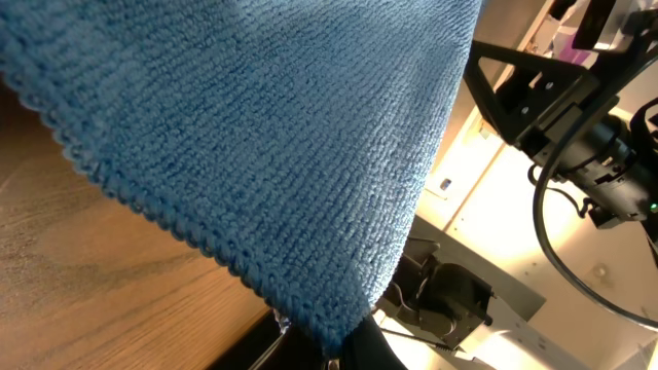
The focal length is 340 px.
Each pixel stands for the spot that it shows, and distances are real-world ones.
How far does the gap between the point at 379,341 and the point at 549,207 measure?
138.26 inches

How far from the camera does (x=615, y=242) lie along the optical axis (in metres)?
2.802

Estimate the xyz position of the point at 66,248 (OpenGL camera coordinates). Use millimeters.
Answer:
(-65, -15, -81)

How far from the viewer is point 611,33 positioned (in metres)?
0.239

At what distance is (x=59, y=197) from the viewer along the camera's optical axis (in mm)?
73

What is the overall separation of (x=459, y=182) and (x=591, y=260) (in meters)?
1.294

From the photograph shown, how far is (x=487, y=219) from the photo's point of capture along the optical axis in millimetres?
3274

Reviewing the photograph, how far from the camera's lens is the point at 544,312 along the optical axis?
3.058 meters

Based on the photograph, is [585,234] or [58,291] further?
[585,234]

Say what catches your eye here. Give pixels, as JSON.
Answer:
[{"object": "blue cloth", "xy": [267, 134]}]

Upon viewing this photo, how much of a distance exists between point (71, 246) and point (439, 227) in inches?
142.78

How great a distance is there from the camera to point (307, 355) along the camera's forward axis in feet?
0.198

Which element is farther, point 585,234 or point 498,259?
point 498,259

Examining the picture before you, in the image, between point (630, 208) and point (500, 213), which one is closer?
point (630, 208)

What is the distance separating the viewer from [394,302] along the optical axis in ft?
1.344

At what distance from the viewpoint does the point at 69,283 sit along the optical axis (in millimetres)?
88

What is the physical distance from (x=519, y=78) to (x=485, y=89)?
0.088 ft

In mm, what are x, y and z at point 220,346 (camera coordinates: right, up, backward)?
(-75, -108, -223)
